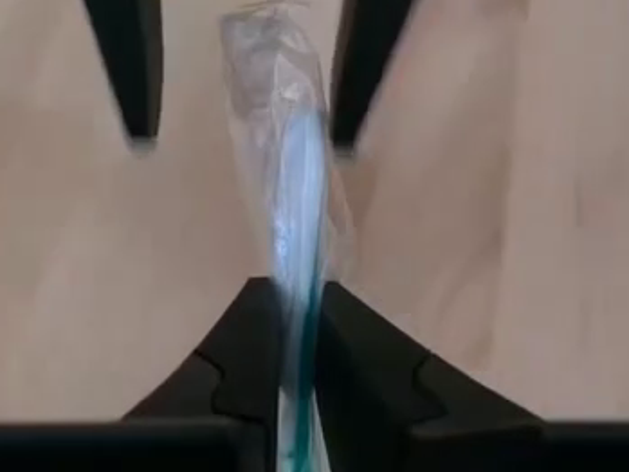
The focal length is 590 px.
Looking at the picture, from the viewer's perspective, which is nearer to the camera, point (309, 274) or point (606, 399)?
point (309, 274)

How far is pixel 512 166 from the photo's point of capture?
0.213 meters

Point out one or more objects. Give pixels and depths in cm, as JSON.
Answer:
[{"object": "wrapped toothbrush", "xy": [283, 152], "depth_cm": 11.0}]

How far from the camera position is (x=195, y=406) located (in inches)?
2.44

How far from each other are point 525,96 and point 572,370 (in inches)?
3.85

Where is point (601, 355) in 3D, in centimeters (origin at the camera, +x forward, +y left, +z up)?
(19.7, -8.9, -3.8)

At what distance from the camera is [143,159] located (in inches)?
7.32

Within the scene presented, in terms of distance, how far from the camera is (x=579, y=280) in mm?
204

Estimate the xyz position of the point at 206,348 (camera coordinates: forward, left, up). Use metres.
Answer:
(0.077, 0.015, -0.015)

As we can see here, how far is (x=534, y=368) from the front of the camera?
0.628 ft

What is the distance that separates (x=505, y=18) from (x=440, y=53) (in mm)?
34

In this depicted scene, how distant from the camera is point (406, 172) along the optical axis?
20.4 centimetres

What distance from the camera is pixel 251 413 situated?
0.204 ft

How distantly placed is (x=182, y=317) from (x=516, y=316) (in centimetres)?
10.5

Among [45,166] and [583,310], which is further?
[583,310]

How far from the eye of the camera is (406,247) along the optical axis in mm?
195

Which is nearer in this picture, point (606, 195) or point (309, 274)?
point (309, 274)

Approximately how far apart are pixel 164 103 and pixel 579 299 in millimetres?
152
